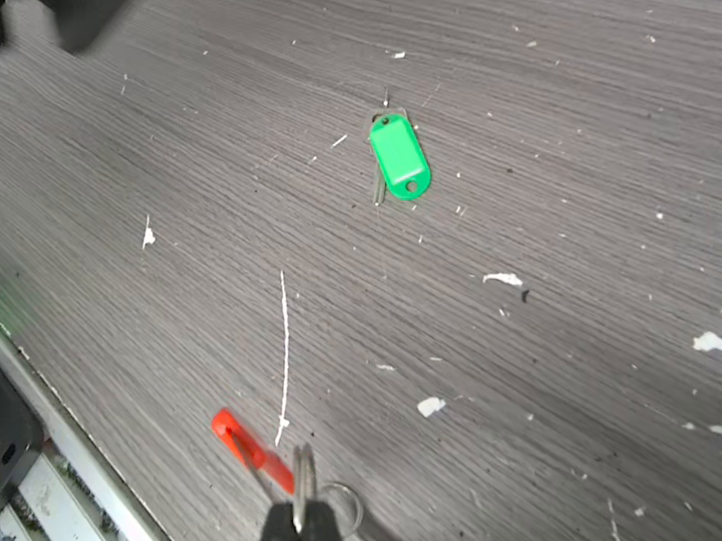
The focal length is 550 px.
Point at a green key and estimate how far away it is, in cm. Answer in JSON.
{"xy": [399, 158], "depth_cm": 28.0}
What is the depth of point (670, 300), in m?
0.213
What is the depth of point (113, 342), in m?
0.314
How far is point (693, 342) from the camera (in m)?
0.205
